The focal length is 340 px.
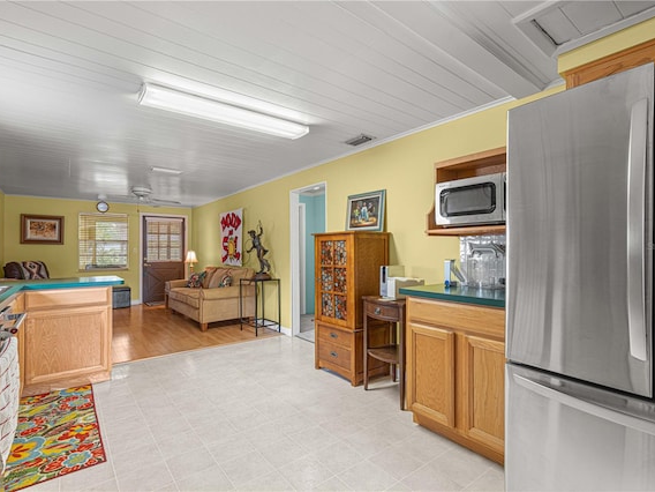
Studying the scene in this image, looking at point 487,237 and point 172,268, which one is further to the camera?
point 172,268

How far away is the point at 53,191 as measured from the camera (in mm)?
6210

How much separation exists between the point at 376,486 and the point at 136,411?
1.89 metres

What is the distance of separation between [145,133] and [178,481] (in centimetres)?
285

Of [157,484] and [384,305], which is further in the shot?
[384,305]

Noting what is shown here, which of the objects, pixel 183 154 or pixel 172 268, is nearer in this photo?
pixel 183 154

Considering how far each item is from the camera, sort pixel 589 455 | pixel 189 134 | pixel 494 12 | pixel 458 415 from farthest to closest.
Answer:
pixel 189 134 > pixel 458 415 > pixel 494 12 > pixel 589 455

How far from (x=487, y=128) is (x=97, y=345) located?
3880 mm

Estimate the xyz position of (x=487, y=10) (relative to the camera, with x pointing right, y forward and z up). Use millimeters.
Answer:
(750, 1638, 1105)

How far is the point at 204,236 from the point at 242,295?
298cm

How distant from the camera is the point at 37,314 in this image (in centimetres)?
288

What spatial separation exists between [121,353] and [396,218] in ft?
11.6

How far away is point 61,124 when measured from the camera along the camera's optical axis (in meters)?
2.91

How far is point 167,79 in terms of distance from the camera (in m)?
2.20

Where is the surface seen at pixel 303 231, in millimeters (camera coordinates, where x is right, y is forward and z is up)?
(-409, 5851, 247)

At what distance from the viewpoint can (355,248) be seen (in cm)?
322

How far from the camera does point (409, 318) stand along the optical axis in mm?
2411

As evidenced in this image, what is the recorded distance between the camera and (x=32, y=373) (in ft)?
9.39

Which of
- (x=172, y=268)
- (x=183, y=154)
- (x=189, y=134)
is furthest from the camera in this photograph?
(x=172, y=268)

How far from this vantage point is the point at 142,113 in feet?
9.00

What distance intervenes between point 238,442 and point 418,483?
1.10 meters

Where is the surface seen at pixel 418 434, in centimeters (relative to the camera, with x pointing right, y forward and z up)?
(60, 230, -125)

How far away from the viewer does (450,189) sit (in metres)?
2.57
